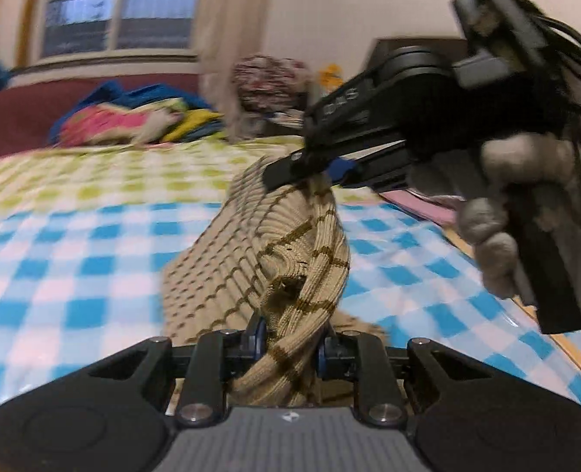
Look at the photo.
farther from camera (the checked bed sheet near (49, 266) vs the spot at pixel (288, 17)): the spot at pixel (288, 17)
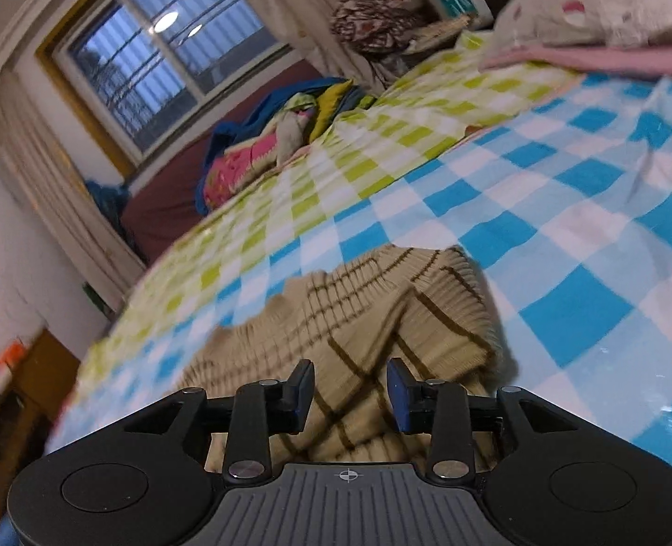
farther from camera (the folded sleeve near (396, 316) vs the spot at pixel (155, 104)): the spot at pixel (155, 104)
